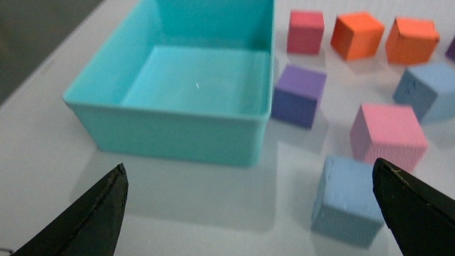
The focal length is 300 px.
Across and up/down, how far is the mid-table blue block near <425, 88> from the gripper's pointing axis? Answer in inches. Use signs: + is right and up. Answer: (10.8, -4.6)
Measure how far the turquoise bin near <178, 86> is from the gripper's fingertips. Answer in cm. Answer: 42.4
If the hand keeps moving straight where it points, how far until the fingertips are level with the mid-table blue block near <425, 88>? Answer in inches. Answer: 10.7
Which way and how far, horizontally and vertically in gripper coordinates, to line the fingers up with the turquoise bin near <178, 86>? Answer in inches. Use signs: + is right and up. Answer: (-2.7, -6.7)
